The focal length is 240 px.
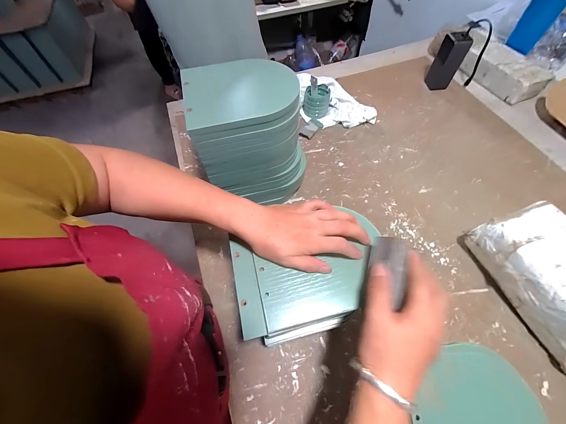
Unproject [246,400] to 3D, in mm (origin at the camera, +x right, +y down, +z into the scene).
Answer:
(-54, 280, 361)

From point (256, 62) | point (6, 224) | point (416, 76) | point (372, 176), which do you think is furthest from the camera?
point (416, 76)

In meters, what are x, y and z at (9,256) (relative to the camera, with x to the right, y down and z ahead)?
(-0.174, 0.028, 0.155)

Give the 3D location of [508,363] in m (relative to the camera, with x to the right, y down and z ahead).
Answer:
(0.346, 0.232, 0.372)

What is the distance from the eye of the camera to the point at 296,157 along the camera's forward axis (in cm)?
46.0

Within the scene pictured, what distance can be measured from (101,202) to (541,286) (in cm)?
60.8

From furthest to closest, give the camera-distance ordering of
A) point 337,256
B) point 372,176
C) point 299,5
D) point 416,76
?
1. point 299,5
2. point 416,76
3. point 372,176
4. point 337,256

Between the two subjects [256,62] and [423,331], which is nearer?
[423,331]

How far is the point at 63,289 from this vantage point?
0.567 feet

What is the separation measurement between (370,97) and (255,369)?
2.405 ft

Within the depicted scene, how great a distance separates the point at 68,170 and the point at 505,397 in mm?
623

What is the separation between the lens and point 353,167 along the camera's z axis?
58.5 centimetres

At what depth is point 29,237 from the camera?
0.17 m

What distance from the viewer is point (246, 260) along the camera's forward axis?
330 millimetres

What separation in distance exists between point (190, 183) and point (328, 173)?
35.3 cm

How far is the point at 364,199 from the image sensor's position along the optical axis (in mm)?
538

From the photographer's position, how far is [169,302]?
0.21 meters

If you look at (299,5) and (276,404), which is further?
(299,5)

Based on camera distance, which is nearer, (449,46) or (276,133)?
(276,133)

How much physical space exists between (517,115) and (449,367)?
0.69m

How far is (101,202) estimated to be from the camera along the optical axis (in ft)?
0.95

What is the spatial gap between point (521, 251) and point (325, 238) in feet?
1.04

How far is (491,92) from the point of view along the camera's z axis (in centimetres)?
70.5
